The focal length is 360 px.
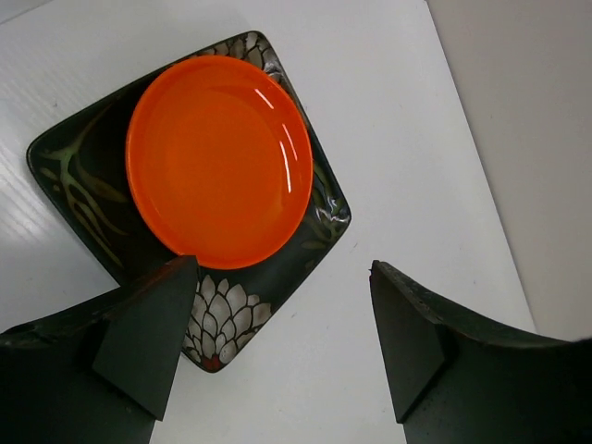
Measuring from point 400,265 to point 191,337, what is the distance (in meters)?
0.289

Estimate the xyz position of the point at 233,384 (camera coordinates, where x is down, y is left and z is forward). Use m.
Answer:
(0.131, 0.052, 0.299)

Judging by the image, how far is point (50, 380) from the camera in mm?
63

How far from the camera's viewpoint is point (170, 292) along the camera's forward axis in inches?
4.77

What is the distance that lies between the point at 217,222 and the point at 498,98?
18.00 inches

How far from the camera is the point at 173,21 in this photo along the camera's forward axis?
25.7 centimetres

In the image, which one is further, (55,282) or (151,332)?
(55,282)

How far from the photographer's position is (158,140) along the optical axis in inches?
9.09

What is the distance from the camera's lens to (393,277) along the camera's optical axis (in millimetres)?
118

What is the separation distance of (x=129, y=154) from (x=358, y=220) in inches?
9.83

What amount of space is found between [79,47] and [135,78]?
35 mm

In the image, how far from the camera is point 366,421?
41.8cm

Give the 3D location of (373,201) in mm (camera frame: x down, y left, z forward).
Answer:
(-28, -88, 413)

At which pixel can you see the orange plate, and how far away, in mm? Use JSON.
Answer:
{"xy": [217, 157], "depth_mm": 264}

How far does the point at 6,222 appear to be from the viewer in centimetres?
19.9

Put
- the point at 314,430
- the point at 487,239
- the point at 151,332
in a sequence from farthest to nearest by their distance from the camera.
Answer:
the point at 487,239 → the point at 314,430 → the point at 151,332

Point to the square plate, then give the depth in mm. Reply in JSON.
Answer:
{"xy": [232, 320], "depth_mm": 278}

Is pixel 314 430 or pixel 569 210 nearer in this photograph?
pixel 314 430

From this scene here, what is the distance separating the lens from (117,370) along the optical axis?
0.281 feet

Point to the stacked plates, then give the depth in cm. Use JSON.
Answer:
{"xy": [281, 268], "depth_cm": 30.7}
